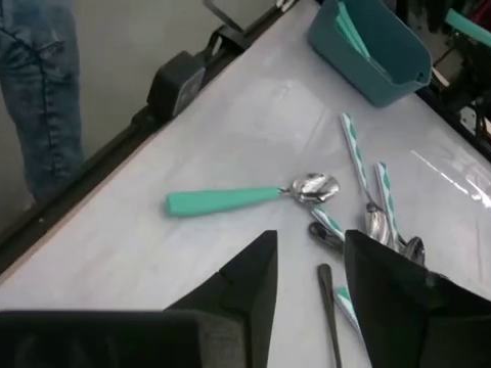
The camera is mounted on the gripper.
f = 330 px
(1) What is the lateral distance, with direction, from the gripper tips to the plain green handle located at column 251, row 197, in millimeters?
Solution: left 36 millimeters
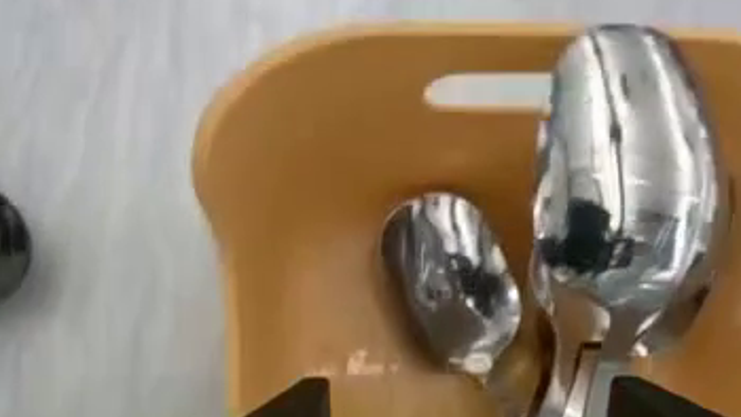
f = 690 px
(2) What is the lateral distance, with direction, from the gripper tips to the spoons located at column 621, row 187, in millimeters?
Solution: right 32 millimeters
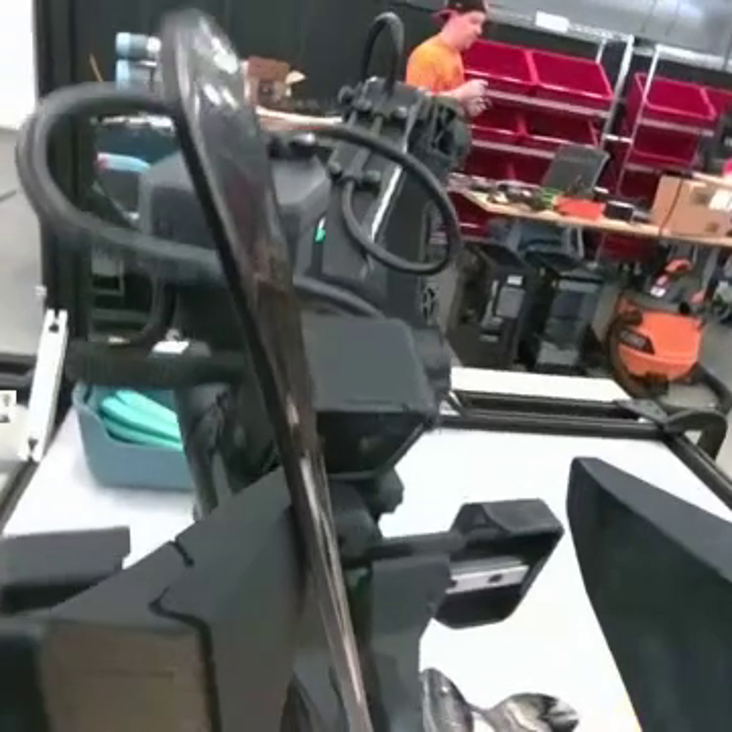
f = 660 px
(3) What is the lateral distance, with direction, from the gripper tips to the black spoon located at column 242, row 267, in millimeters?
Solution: left 26 millimeters
